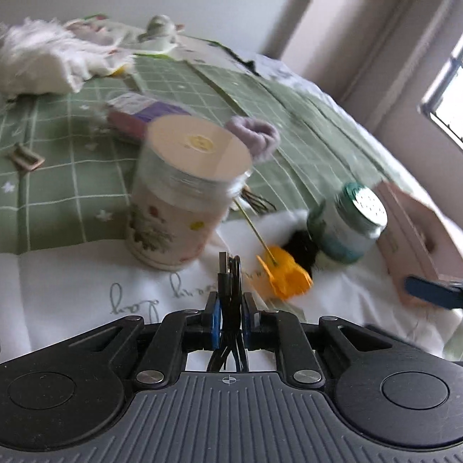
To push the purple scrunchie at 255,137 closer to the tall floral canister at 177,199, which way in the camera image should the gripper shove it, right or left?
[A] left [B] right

A

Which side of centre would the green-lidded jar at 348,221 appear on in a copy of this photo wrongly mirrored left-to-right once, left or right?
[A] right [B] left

B

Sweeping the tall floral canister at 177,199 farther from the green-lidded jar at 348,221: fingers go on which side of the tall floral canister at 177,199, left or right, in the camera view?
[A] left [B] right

B

